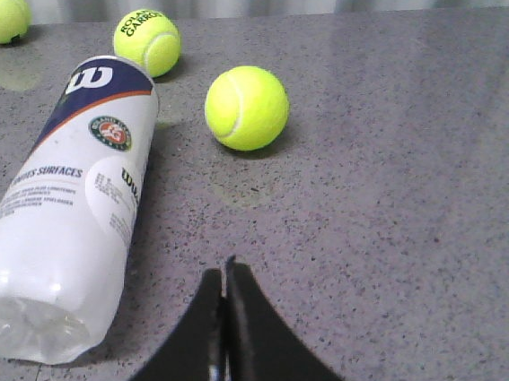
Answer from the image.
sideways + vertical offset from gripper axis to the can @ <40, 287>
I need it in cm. left: 8.0 cm; down: 4.1 cm
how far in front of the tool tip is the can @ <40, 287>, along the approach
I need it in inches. 2.6 in
